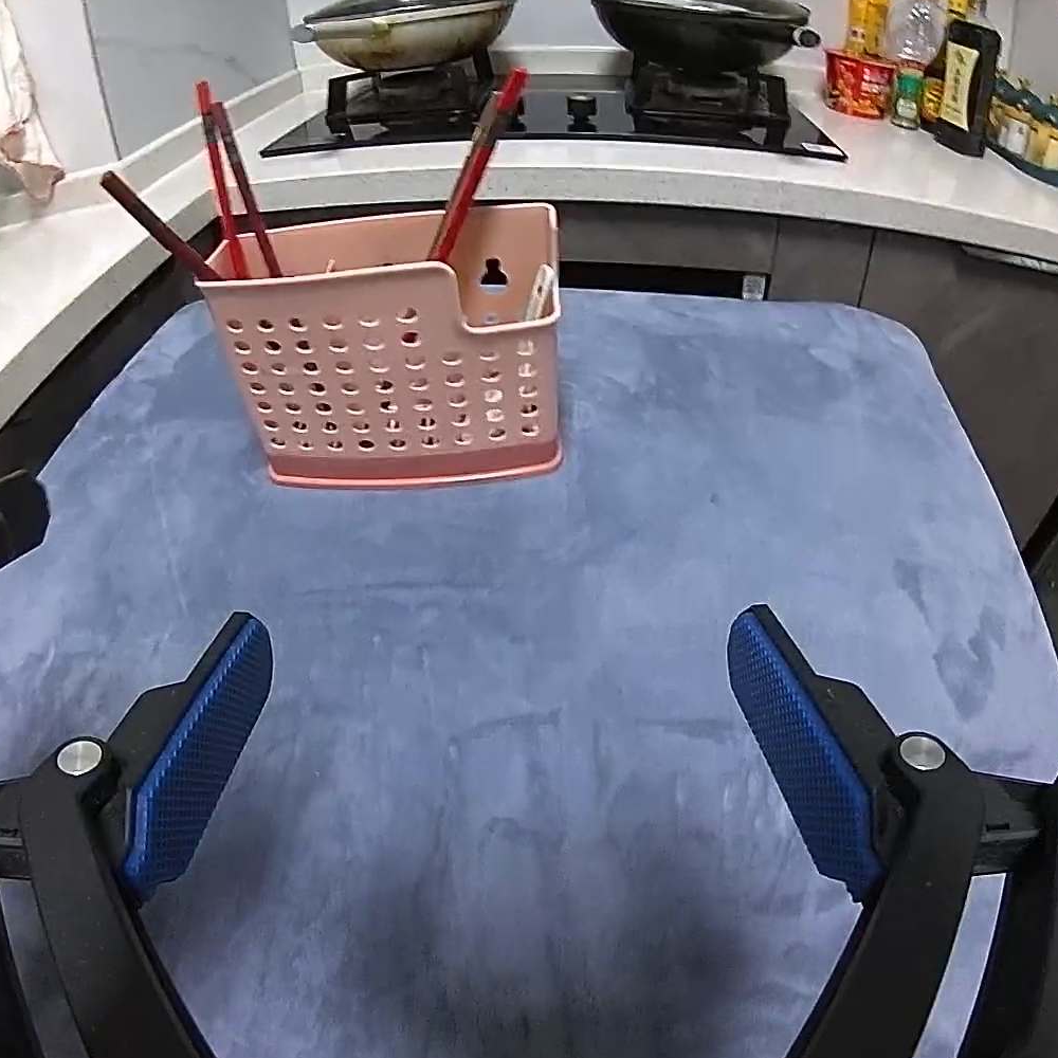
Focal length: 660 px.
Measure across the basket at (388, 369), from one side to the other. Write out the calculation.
True size ≈ 15.9 cm
Edge pixels: (374, 216), (398, 486)
Apparent size = √((398 − 374)² + (486 − 216)²) = 271 px
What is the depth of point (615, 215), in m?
0.69
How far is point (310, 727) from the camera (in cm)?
28.2
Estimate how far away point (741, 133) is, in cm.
72.7
